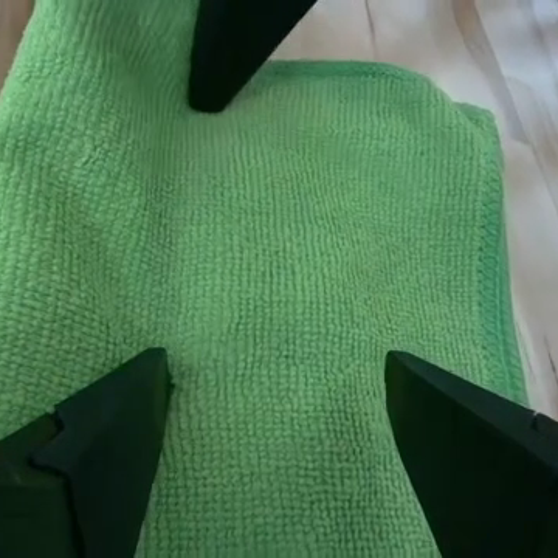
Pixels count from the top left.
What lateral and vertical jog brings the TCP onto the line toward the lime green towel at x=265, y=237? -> Roughly 0.0 inches left and 0.8 inches up.
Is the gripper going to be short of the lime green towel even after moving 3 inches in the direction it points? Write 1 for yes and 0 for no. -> 0
